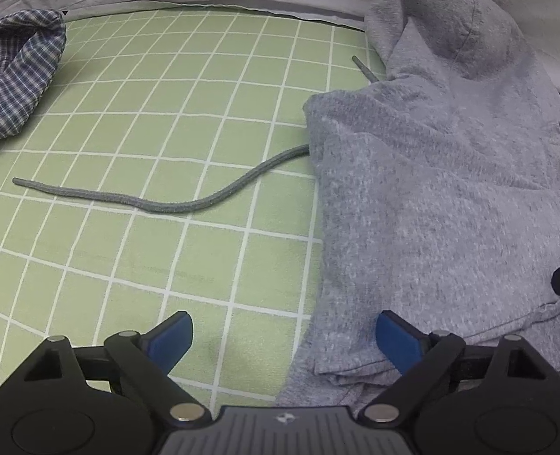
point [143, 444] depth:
5 centimeters
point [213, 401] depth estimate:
15 centimeters
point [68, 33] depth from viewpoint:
34 centimeters
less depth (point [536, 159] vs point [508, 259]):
Point [508, 259]
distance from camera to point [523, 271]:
17 centimeters
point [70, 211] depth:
20 centimeters
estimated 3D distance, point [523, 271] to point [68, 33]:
58 centimeters
